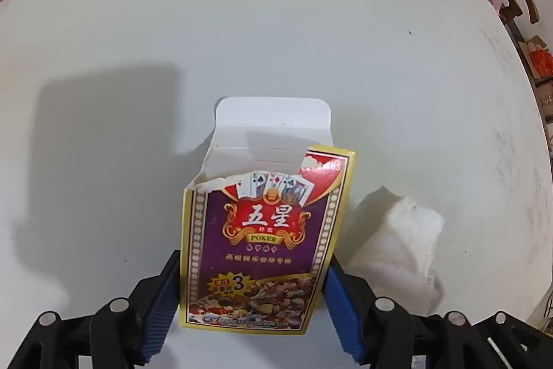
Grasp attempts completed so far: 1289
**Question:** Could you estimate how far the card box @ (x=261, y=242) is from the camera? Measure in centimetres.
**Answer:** 9.2 centimetres

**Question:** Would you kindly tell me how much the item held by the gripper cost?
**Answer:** I'm sorry, but I can't tell its price from the photo.

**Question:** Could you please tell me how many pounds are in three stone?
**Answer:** There are 42 pounds in three stone, as one stone is 14 pounds.

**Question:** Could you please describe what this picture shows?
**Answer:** A gripper with black and blue fingers holds a torn, open purple and yellow poker card box above a pale surface, with a crumpled white item lying beside it.

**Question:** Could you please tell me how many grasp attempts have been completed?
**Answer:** 1289 grasp attempts.

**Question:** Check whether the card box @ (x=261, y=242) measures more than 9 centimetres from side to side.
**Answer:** No

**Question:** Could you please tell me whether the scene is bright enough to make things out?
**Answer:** Yes, the scene is lit well enough to see clearly, with soft shadows falling on the pale surface.

